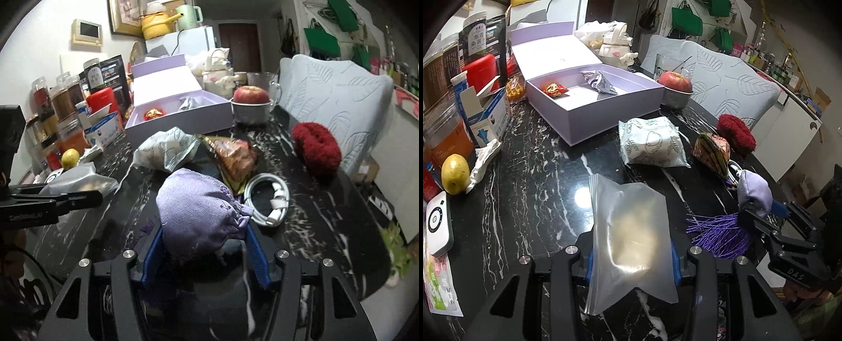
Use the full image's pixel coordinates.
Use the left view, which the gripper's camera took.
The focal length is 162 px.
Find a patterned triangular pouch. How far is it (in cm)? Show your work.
Location: (233, 157)
Endpoints: (218, 166), (252, 147)
Apparent span = √((252 - 218)² + (166 - 147)²) = 39 px
Real span ≈ 4.5 cm
Distance = focal length · real span / apparent span = 162 · 4.5 / 39 = 18.7 cm
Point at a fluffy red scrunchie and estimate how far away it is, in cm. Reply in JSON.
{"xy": [316, 148], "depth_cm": 17.2}
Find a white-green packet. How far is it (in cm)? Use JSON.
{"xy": [167, 149], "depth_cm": 19.2}
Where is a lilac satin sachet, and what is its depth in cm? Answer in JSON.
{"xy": [194, 210], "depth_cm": 9.3}
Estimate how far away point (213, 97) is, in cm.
39.1
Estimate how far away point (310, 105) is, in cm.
40.1
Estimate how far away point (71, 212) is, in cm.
19.6
